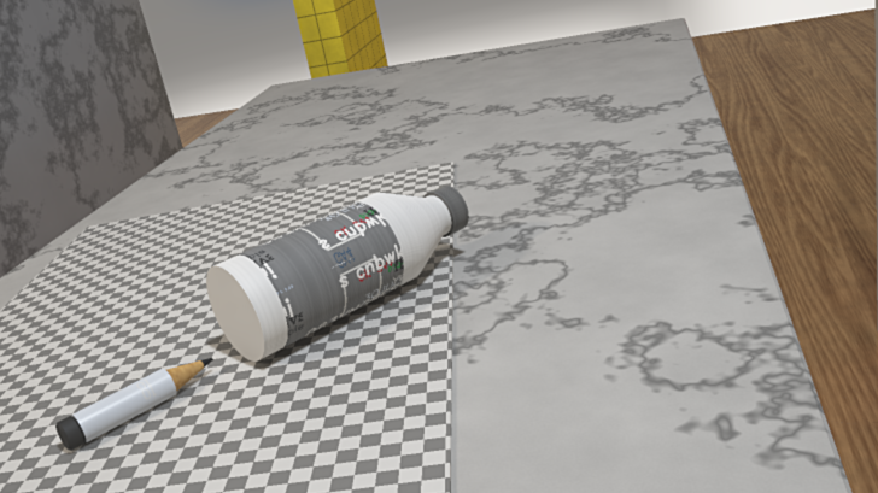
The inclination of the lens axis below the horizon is 22°.
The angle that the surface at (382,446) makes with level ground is 0°.
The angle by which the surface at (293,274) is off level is 55°.
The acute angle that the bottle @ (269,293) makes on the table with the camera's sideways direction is 42°.
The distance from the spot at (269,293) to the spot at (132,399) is 9 cm.
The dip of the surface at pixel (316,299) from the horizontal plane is 88°.
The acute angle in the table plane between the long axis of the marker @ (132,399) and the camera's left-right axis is 43°.
